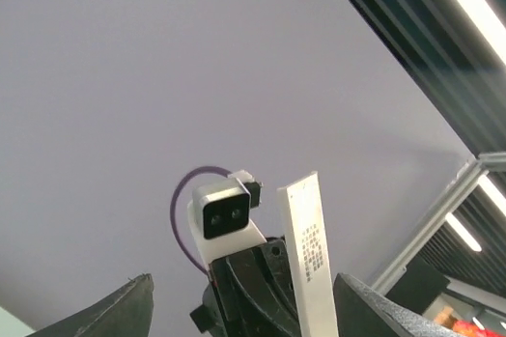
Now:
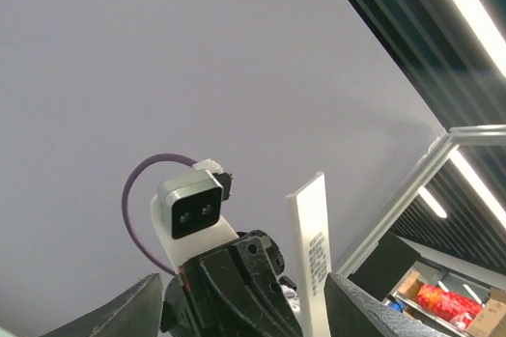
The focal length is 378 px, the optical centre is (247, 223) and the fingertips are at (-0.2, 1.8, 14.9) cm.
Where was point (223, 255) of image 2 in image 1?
[248, 255]
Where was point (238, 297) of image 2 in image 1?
[258, 293]
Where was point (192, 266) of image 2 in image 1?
[220, 264]
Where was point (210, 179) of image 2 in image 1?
[240, 186]
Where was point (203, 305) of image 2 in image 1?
[228, 300]
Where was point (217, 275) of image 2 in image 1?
[241, 272]
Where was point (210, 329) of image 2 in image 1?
[234, 323]
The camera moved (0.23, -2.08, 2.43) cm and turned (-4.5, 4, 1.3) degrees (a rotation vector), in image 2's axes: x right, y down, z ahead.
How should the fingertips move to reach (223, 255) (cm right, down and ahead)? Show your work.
In image 1: (248, 255)
Lens distortion: small
Without the rotation = (248, 255) rotated by (4.5, -4, -1.3) degrees = (222, 226)
Shift in y = 226 − 255 = -29 px
Pixels from centre = 226 − 223 = 3 px
Depth = (focal length × move down − pixels from centre × move ahead) / shift = (378 × (-2.08) − 3 × 2.43) / (-29) = (-786.24 − 7.29) / (-29) = -793.53 / (-29) = 27.4 cm
Right of the camera = (x − centre x) × depth / focal length = (223 − 247) × 27.4 / 378 = -1.7 cm
Down from the camera = (y − centre y) × depth / focal length = (255 − 223) × 27.4 / 378 = 2.3 cm
From the fingertips = (right, down, depth) − fingertips = (-1.7, 2.3, 27.4) − (-0.2, 1.8, 14.9) = (-1.5, 0.5, 12.5) cm
If I closed now, would that point be between the fingertips? no
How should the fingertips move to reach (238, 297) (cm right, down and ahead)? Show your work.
In image 1: (258, 293)
Lens distortion: small
Without the rotation = (258, 293) rotated by (4.5, -4, -1.3) degrees = (233, 263)
Shift in y = 263 − 297 = -34 px
Pixels from centre = 263 − 223 = 40 px
Depth = (focal length × move down − pixels from centre × move ahead) / shift = (378 × (-2.08) − 40 × 2.43) / (-34) = (-786.24 − 97.2) / (-34) = -883.44 / (-34) = 26.0 cm
Right of the camera = (x − centre x) × depth / focal length = (238 − 247) × 26.0 / 378 = -0.6 cm
Down from the camera = (y − centre y) × depth / focal length = (297 − 223) × 26.0 / 378 = 5.1 cm
From the fingertips = (right, down, depth) − fingertips = (-0.6, 5.1, 26.0) − (-0.2, 1.8, 14.9) = (-0.4, 3.3, 11.1) cm
If I closed now, would that point be between the fingertips? no
